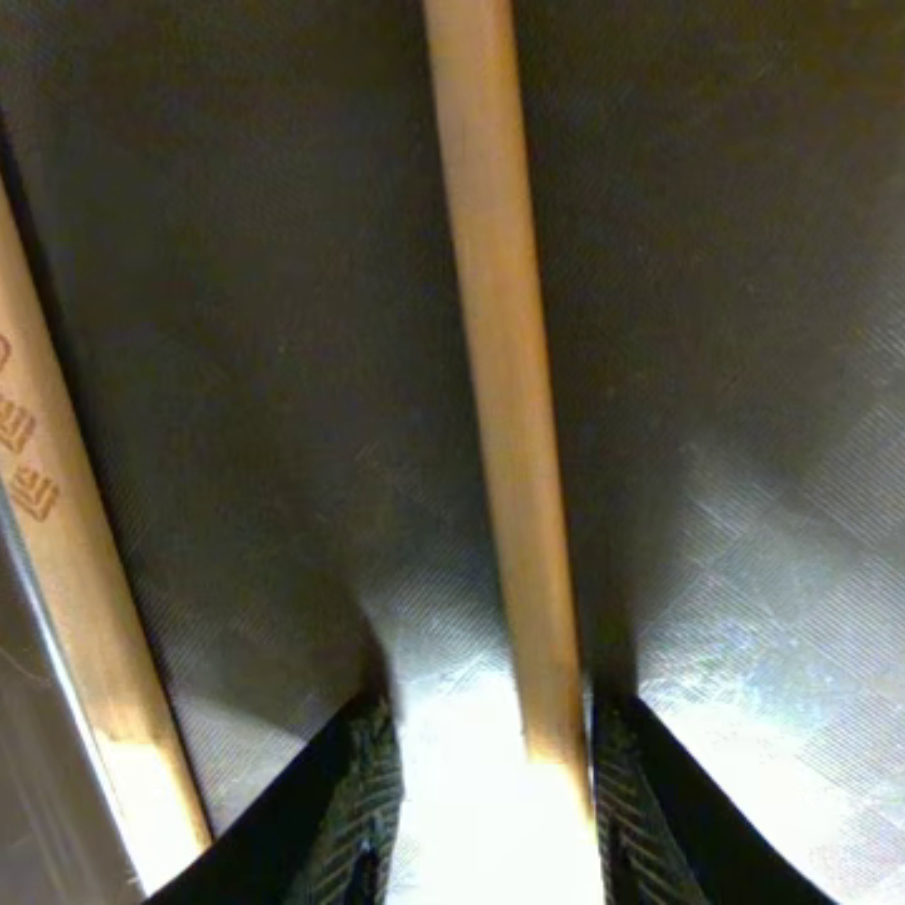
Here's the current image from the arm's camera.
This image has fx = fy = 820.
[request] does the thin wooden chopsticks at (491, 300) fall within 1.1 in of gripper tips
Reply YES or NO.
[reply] NO.
